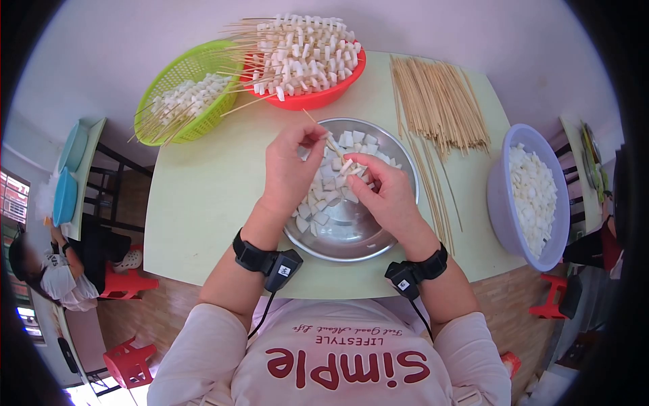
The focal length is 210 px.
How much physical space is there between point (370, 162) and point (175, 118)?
0.395 meters

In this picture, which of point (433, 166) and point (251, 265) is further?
point (433, 166)

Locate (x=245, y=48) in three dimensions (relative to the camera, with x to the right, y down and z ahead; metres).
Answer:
(-0.153, -0.333, 0.360)

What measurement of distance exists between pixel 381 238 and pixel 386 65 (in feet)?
1.393

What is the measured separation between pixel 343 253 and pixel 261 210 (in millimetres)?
142

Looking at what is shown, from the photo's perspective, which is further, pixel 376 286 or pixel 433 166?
pixel 433 166

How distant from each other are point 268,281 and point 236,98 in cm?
39.7

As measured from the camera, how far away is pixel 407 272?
0.841 feet

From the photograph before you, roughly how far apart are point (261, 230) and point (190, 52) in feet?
1.554

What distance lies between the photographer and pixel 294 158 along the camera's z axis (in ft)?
0.826

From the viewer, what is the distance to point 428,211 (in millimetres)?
339

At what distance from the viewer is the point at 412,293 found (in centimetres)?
26.6

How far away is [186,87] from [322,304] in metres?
0.588

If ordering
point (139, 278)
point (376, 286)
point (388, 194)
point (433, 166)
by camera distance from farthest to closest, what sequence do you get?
point (139, 278), point (433, 166), point (376, 286), point (388, 194)

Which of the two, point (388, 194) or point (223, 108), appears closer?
point (388, 194)

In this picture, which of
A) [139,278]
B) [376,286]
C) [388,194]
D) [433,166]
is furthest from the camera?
[139,278]

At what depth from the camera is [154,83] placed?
1.177ft

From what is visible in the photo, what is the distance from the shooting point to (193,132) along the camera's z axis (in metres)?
0.364

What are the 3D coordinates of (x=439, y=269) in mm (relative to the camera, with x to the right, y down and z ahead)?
(179, 103, 241)

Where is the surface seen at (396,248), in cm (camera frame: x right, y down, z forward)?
(13.6, 8.6, 31.5)

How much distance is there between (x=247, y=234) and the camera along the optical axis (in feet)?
0.898

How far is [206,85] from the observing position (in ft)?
1.199

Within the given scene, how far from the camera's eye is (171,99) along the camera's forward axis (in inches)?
13.17
